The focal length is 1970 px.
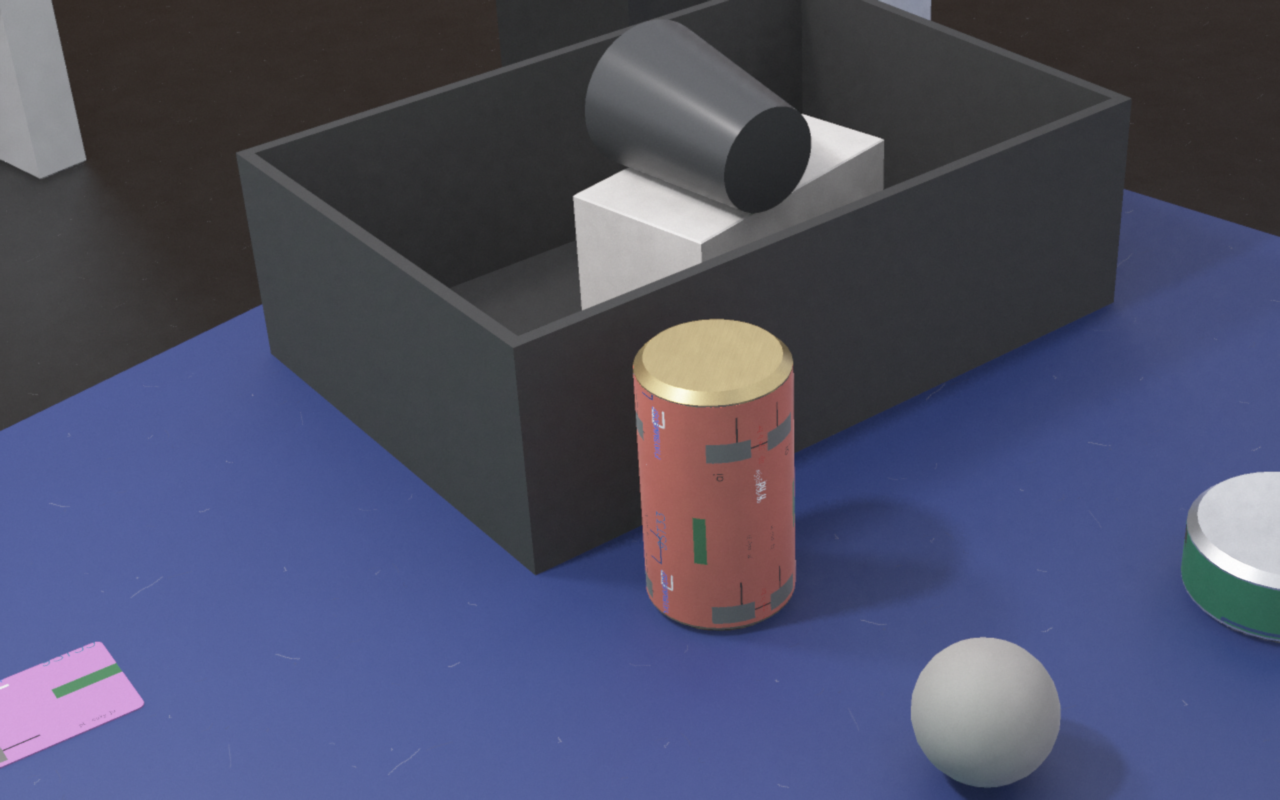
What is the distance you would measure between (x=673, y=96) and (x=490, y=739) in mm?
357

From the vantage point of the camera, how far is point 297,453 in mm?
989

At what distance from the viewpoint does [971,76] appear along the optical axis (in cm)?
109.4

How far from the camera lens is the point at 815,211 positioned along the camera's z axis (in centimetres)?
104.9

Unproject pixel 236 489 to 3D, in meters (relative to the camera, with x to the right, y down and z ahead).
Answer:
(-0.197, 0.044, 0.965)

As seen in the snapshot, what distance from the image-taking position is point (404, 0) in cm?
327.9

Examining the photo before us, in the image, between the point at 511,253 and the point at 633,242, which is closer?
the point at 633,242

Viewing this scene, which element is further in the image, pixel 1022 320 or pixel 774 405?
pixel 1022 320

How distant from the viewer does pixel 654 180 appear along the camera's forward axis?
104.5 cm

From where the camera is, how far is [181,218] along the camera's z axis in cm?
262.8

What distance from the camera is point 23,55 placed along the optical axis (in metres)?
2.664

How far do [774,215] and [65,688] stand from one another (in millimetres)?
424

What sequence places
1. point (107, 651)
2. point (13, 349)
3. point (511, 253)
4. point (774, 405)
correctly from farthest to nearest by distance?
point (13, 349)
point (511, 253)
point (107, 651)
point (774, 405)

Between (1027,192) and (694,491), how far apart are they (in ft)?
0.945

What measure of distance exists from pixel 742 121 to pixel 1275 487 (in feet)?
1.003

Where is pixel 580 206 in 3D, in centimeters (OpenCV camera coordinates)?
(-3.1, -10.2, 103.5)

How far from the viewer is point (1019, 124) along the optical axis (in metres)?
1.077

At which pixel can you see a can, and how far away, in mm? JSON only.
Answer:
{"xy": [716, 472], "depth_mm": 804}
